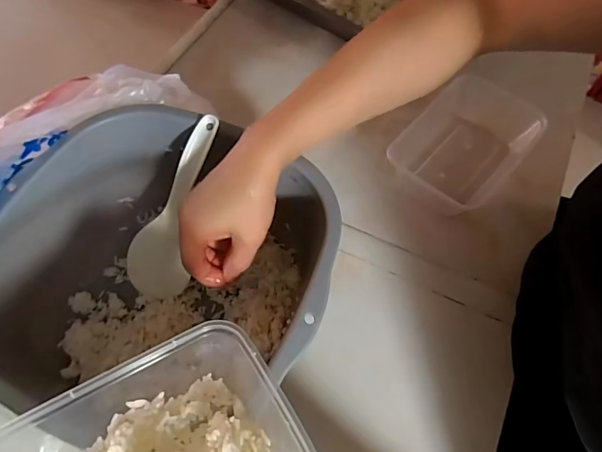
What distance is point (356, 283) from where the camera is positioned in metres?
0.434

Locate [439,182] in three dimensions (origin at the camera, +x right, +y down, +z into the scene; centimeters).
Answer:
(15.0, -4.8, 48.1)

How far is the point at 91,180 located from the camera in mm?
408

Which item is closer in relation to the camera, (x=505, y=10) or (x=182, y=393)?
(x=182, y=393)

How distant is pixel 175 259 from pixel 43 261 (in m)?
0.111

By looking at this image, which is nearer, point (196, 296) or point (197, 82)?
point (196, 296)

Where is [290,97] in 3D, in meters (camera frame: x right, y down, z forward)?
(-0.008, -0.095, 0.326)

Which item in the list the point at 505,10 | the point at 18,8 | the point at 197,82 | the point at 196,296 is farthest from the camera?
the point at 18,8

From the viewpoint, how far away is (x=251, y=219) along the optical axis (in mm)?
338

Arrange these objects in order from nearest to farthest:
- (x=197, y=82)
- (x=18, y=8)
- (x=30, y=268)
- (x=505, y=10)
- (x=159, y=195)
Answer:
1. (x=505, y=10)
2. (x=30, y=268)
3. (x=159, y=195)
4. (x=197, y=82)
5. (x=18, y=8)

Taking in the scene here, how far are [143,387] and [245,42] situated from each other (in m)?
0.486

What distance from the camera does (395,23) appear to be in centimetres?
31.2

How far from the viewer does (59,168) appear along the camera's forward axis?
0.369 m

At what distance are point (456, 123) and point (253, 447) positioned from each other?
0.440 m

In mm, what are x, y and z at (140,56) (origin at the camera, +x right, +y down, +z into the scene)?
(-783, -825, 2124)

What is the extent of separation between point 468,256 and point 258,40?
39.5 centimetres

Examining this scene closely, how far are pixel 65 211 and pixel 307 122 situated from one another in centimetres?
23.6

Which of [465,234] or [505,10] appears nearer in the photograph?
[505,10]

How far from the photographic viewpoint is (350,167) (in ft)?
1.632

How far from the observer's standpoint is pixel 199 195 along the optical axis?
344 millimetres

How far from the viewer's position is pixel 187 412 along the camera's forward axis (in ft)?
0.770

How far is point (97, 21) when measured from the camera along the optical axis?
201.8cm

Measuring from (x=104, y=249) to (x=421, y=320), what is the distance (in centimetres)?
31.7
